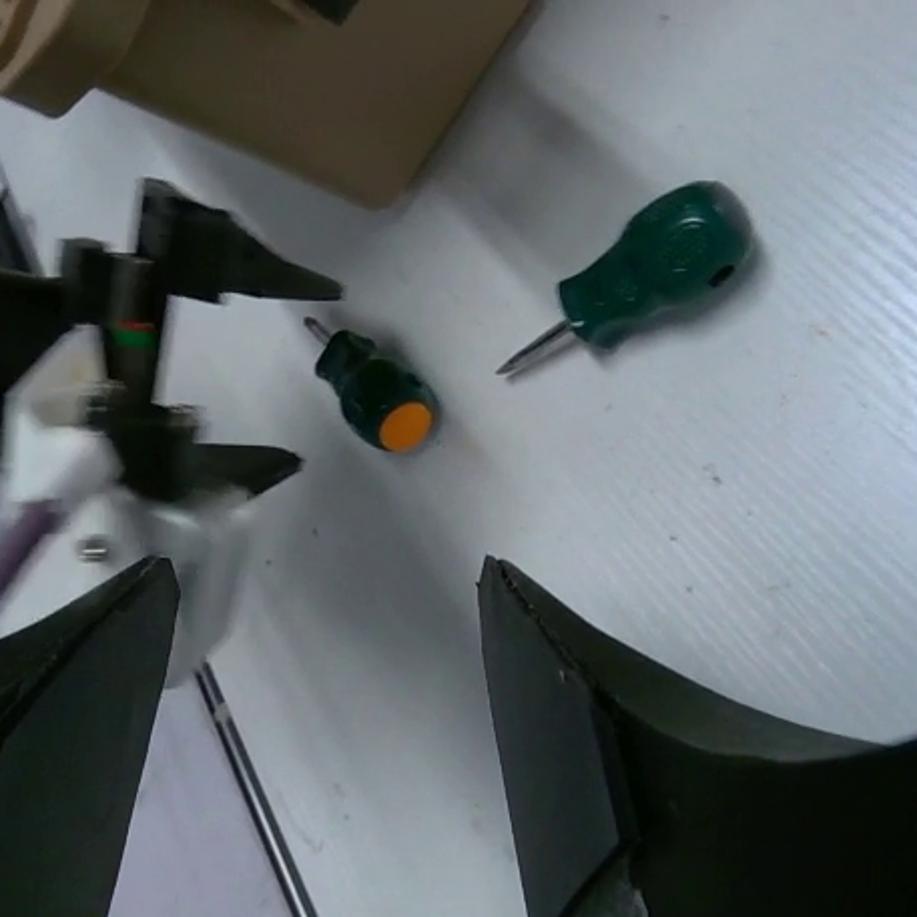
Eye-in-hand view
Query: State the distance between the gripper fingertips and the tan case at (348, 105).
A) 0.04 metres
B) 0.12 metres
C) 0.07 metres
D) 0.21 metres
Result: D
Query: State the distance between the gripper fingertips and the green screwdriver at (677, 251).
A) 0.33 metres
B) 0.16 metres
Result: B
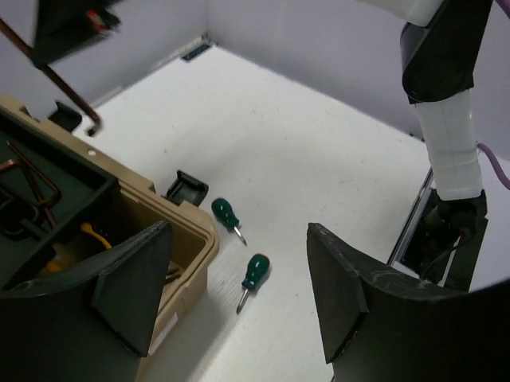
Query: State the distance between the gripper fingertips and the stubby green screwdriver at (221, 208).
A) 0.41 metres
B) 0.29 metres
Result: A
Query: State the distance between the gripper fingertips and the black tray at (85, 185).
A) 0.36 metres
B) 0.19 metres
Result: A
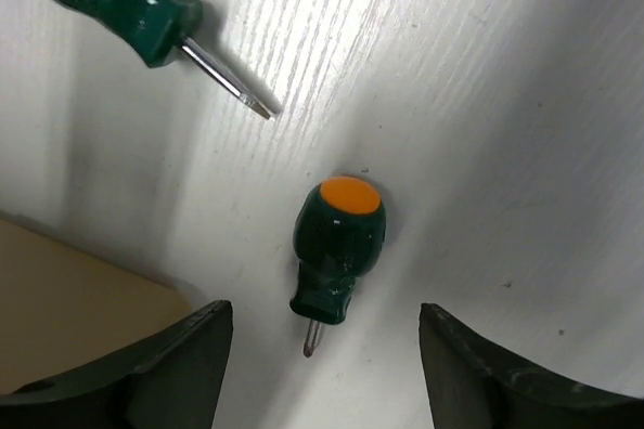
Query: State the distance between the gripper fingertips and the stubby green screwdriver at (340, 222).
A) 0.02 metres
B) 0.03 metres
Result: B
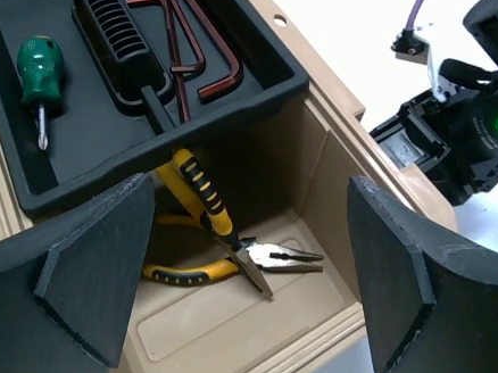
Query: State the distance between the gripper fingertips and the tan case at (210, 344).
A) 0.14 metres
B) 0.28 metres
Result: B
